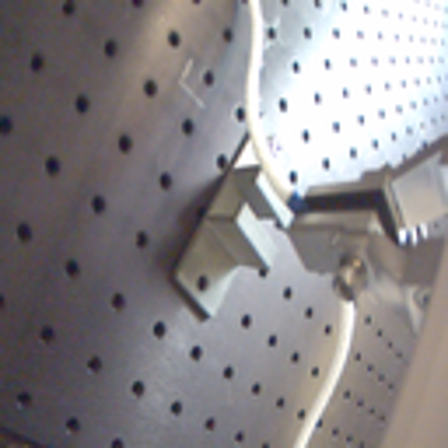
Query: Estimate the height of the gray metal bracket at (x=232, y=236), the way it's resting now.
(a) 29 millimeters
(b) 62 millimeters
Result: (a) 29 millimeters
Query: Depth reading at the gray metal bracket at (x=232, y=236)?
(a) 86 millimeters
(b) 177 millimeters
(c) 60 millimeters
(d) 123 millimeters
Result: (b) 177 millimeters
